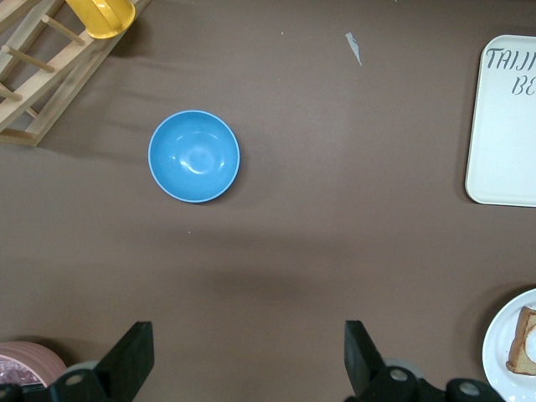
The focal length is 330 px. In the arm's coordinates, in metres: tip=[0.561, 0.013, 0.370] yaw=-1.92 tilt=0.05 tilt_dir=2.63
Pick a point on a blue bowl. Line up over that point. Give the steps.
Blue bowl: at (194, 151)
Spot straight below the gripper: (266, 211)
Gap right in the picture: about -0.111 m
Gap up in the picture: about 0.100 m
Picture right, in the arm's axes = (cos(yaw), sin(yaw)) = (cos(-1.92), sin(-1.92)) = (-0.342, -0.940)
Picture up, in the arm's axes = (-sin(yaw), cos(yaw)) = (0.940, -0.342)
Move = gap right * picture right + gap up * picture up = -0.111 * (-0.342, -0.940) + 0.100 * (0.940, -0.342) = (0.132, 0.070) m
Goal = tip + move = (0.561, 0.013) + (0.132, 0.070) = (0.693, 0.083) m
Length of the move = sqrt(0.132^2 + 0.070^2) = 0.149 m
Lined up to begin with (within 0.02 m)? 0.149 >= 0.02, so no
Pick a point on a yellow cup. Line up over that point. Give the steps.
Yellow cup: at (105, 18)
Spot straight below the gripper: (266, 211)
Gap right in the picture: about -0.200 m
Gap up in the picture: about 0.267 m
Picture right, in the arm's axes = (cos(yaw), sin(yaw)) = (cos(-1.92), sin(-1.92)) = (-0.342, -0.940)
Picture up, in the arm's axes = (-sin(yaw), cos(yaw)) = (0.940, -0.342)
Move = gap right * picture right + gap up * picture up = -0.200 * (-0.342, -0.940) + 0.267 * (0.940, -0.342) = (0.319, 0.097) m
Goal = tip + move = (0.561, 0.013) + (0.319, 0.097) = (0.880, 0.110) m
Length of the move = sqrt(0.319^2 + 0.097^2) = 0.333 m
Lined up to begin with (within 0.02 m)? 0.333 >= 0.02, so no
